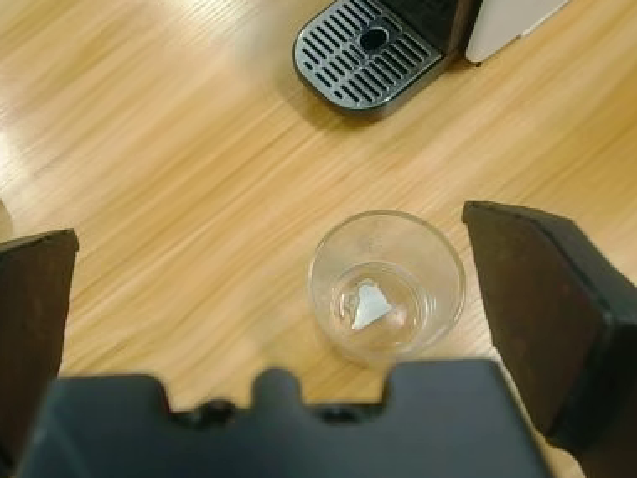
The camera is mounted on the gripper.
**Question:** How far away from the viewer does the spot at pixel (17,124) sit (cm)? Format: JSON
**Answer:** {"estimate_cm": 37.1}

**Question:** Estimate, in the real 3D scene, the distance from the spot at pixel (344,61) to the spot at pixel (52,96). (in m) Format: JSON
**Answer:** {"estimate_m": 0.227}

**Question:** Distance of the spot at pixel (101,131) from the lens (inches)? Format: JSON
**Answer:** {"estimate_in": 14.4}

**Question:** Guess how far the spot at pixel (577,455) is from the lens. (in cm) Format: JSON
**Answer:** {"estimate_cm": 9.0}

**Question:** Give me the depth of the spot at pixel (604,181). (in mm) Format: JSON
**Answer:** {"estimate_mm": 333}

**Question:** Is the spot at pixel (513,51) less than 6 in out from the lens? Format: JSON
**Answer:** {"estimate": false}

